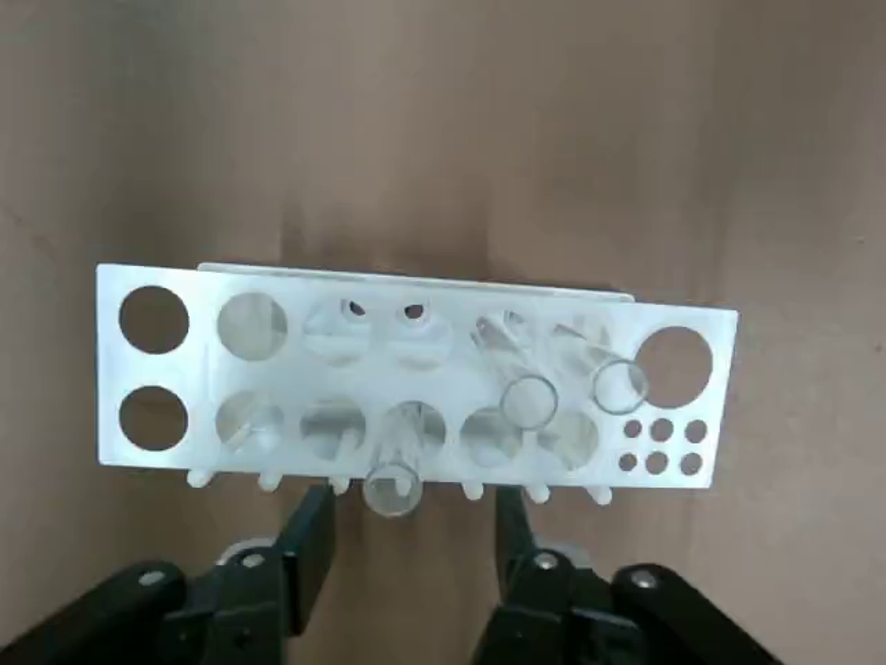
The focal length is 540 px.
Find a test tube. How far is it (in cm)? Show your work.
Pixel: (528, 405)
Endpoints: (474, 331), (546, 424)
Apparent span = sqrt((546 - 474)**2 + (424 - 331)**2) = 118 px
Physical span ~ 4.1 cm
Distance from the camera = focal length * physical span / apparent span = 540 * 4.1 / 118 = 18.8 cm
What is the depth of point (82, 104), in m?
0.250
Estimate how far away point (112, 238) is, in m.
0.260
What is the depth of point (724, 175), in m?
0.279
